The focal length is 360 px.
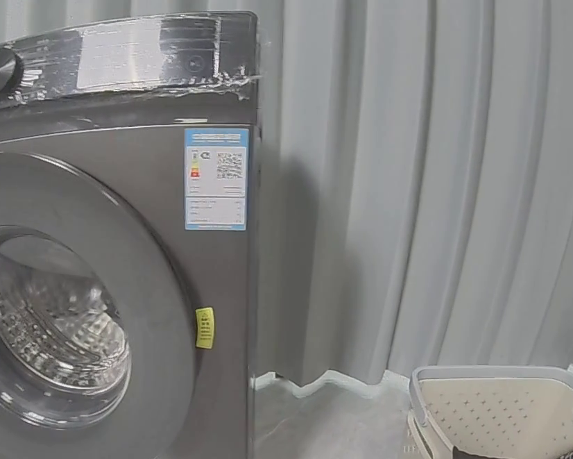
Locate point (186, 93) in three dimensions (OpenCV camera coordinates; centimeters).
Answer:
(-10.1, -14.3, 36.9)

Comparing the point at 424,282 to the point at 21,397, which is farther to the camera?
the point at 424,282

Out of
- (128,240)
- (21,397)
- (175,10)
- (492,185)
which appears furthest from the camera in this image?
(492,185)

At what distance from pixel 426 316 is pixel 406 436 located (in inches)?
22.31

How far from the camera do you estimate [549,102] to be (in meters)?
1.016

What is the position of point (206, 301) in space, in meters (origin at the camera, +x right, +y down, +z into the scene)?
(-0.095, 0.083, 0.418)

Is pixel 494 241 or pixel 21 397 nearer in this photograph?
pixel 21 397

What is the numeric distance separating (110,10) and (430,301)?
3.971 ft

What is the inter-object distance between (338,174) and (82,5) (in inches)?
32.05

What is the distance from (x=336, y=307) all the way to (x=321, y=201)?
0.339 m

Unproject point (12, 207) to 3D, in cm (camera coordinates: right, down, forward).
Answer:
(-31.8, -4.1, 36.7)

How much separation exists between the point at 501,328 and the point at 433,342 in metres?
0.312

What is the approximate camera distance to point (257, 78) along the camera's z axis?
38.5 centimetres

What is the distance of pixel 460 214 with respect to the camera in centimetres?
98.9

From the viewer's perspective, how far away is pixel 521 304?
1109mm

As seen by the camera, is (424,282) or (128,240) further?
(424,282)

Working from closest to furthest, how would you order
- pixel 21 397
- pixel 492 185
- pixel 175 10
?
pixel 21 397
pixel 175 10
pixel 492 185

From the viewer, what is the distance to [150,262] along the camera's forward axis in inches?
14.33

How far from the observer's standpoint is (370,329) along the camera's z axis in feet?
3.489

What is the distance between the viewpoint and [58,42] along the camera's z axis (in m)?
0.358

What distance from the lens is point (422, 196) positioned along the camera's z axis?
1051mm

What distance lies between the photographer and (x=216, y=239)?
0.405 metres

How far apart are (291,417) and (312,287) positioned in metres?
0.376
